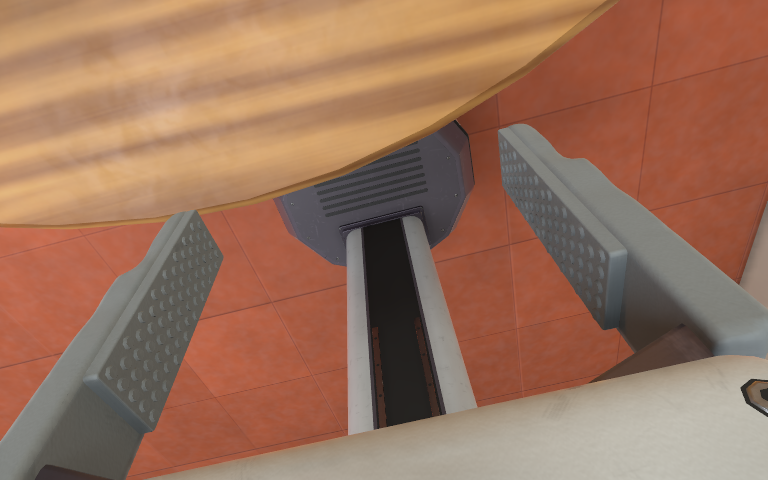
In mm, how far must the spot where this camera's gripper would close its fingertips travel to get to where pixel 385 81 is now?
300

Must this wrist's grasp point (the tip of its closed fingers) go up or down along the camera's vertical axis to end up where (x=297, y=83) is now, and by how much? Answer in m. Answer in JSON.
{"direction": "up", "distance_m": 0.138}

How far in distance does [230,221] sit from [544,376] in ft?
5.103

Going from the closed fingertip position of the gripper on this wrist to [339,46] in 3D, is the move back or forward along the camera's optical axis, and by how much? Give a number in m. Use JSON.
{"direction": "forward", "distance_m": 0.243}

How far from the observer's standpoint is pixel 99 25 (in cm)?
36.3

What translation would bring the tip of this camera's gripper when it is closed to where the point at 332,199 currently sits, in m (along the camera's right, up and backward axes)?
(-0.118, 0.087, -0.898)

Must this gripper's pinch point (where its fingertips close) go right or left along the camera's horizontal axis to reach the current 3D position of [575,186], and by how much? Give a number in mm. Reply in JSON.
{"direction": "right", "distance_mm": 56}

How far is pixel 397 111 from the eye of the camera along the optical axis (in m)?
0.426

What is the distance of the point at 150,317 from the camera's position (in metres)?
0.106

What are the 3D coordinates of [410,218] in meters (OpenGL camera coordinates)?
(0.068, 0.055, -1.058)

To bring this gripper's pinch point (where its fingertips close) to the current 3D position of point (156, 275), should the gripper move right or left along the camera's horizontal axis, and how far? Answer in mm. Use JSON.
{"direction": "left", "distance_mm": 51}

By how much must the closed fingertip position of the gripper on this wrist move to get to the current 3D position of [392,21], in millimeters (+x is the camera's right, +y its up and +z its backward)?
(19, 186, -234)

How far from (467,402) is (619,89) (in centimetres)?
105.4

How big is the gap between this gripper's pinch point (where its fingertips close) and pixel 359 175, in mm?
880

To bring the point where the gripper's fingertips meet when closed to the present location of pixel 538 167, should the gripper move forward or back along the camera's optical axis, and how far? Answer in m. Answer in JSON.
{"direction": "back", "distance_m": 0.035}

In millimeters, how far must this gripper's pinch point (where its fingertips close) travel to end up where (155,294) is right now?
67

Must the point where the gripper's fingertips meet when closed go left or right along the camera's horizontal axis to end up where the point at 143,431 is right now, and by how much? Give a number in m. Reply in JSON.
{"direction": "left", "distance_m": 0.045}

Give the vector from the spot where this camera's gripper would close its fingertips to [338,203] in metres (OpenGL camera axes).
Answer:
(-0.104, 0.078, -0.905)

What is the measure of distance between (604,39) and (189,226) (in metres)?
1.302

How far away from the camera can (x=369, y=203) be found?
1057 mm
